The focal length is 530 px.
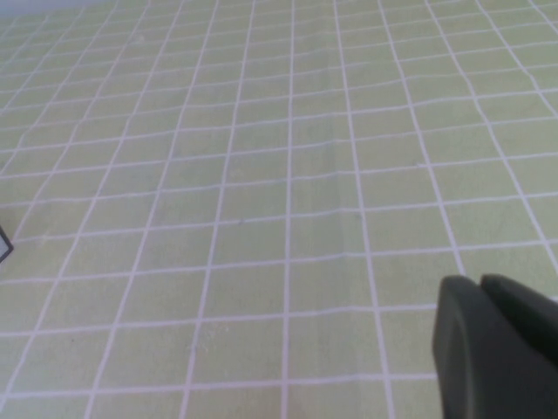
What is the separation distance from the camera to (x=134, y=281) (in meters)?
0.317

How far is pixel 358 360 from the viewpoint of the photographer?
254 millimetres

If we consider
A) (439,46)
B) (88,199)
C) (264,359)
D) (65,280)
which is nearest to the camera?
(264,359)

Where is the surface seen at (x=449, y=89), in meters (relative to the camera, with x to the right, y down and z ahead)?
(0.140, -0.107, 0.433)

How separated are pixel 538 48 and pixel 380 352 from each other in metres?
0.345

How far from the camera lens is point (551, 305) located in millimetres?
98

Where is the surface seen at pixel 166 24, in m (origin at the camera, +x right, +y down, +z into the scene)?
(-0.133, -0.235, 0.638)

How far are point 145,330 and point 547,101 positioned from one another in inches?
12.95

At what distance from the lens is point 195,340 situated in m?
0.278

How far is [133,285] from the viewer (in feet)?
1.035

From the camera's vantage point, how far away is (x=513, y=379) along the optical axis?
70 mm

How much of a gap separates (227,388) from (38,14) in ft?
2.237

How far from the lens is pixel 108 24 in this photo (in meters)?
0.665

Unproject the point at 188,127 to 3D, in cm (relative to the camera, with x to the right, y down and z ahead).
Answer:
(-7.5, -7.8, 44.7)

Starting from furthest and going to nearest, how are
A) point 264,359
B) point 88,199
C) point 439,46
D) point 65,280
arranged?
point 439,46
point 88,199
point 65,280
point 264,359

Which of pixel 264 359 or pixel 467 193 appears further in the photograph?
pixel 467 193

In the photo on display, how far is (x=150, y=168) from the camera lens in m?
0.409

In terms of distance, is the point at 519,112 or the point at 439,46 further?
the point at 439,46

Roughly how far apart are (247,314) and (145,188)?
15.1cm

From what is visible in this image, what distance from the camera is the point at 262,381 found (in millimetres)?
253

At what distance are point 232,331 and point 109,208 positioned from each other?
0.152 m

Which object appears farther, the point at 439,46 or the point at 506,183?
the point at 439,46
